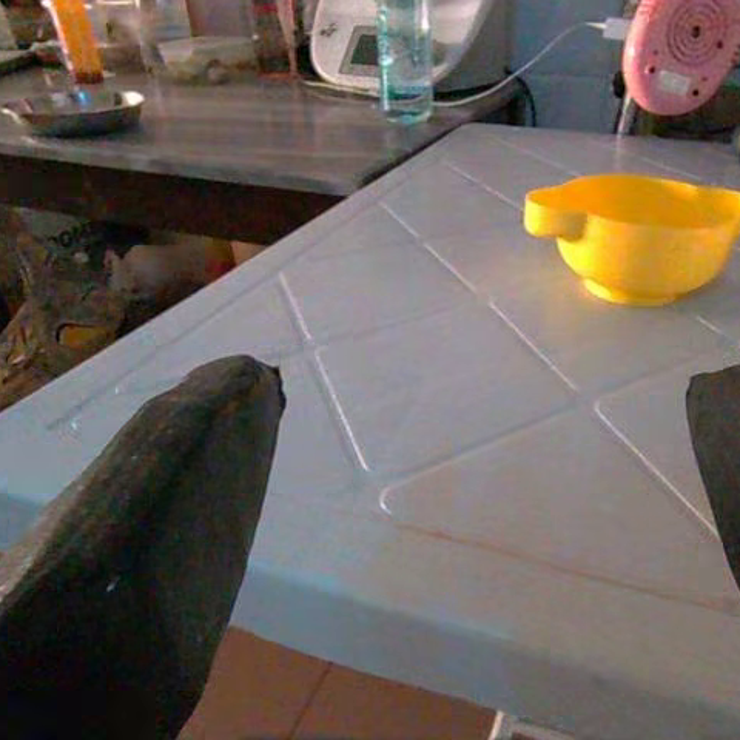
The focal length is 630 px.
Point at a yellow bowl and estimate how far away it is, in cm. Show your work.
Position in the image: (645, 239)
Edge pixels: (525, 221), (727, 255)
Size in the image = √((727 - 525)² + (255 - 221)²) = 205 px
Real size ≈ 10.8 cm
Distance from the camera = focal length × real size / size in the image = 630 × 10.8 / 205 = 33.2 cm
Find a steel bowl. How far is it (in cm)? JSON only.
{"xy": [45, 116], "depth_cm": 66.9}
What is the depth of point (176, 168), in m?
0.618
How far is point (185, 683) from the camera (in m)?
0.069
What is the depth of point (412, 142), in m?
0.684
